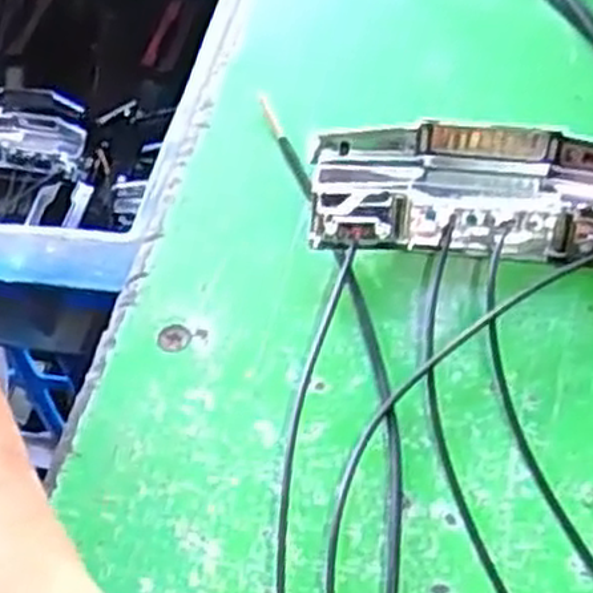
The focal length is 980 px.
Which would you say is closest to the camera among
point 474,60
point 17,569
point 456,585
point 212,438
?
point 17,569

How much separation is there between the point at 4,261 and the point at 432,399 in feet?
0.493

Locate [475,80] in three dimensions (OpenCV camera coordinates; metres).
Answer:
(0.060, -0.073, 0.338)

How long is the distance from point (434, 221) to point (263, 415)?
7.7 centimetres

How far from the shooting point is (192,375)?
0.872ft

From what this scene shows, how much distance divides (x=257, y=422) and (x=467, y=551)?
63 mm

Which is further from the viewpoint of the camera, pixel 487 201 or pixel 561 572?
pixel 487 201

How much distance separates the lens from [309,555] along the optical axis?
0.235m

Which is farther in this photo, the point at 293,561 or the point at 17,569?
the point at 293,561

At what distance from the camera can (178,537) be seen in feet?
0.781

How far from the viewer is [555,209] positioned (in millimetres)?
283

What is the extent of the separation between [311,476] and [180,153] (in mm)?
125

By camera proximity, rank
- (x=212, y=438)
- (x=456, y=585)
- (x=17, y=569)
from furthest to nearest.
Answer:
(x=212, y=438) → (x=456, y=585) → (x=17, y=569)

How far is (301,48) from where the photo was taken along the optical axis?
342 mm

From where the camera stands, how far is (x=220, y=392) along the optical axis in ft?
0.861

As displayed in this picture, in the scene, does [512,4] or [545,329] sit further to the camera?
[512,4]

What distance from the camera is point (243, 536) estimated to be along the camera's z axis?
23.7 centimetres

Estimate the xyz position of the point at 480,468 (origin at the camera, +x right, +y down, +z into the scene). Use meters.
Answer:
(0.046, 0.043, 0.247)

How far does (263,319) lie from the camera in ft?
0.903

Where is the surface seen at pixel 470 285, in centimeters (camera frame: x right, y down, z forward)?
(4.9, -0.3, 28.1)

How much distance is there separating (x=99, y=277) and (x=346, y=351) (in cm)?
9.1

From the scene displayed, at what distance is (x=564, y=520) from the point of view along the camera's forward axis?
0.238 meters

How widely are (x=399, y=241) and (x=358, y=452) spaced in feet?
0.227
